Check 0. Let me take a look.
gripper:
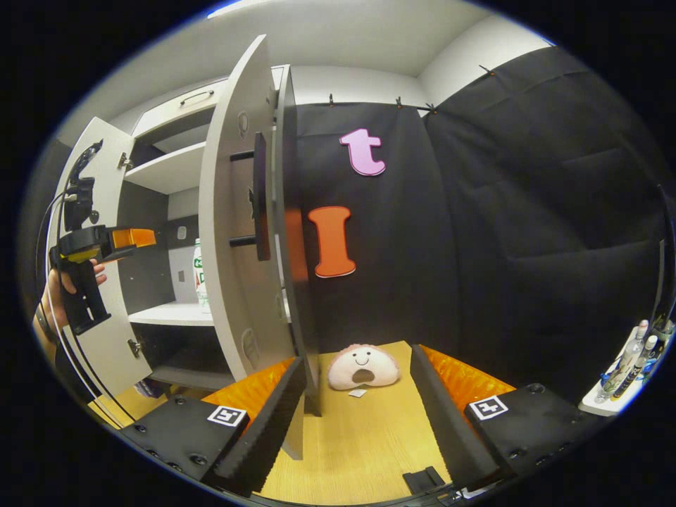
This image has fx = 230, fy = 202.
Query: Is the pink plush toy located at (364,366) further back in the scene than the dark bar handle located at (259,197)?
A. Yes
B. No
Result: A. Yes
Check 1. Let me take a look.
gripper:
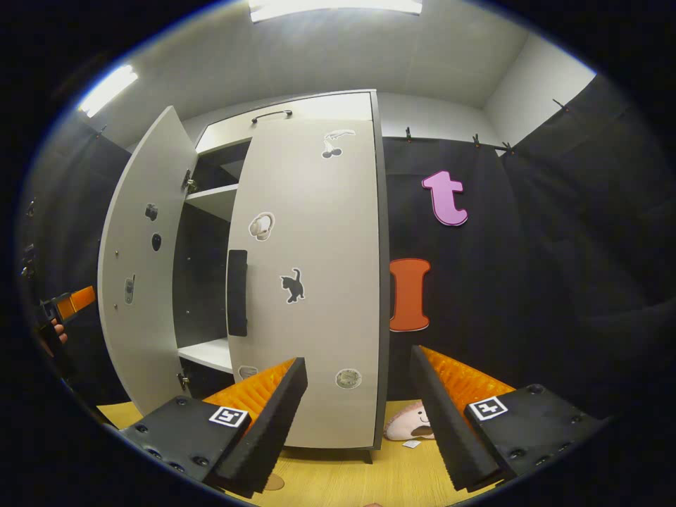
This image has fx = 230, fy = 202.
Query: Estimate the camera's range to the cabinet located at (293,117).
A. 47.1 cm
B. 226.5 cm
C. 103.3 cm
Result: A. 47.1 cm
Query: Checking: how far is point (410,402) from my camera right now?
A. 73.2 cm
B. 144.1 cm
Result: A. 73.2 cm
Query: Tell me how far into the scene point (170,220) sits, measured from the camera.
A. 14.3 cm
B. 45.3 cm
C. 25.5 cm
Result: B. 45.3 cm
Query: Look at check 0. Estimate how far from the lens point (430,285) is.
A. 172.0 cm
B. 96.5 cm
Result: B. 96.5 cm
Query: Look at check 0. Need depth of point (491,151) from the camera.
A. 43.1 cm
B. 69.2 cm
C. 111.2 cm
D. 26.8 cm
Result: B. 69.2 cm
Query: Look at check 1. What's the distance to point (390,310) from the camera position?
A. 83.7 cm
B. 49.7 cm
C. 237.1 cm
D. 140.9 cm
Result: A. 83.7 cm
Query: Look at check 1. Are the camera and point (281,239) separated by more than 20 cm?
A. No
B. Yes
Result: B. Yes
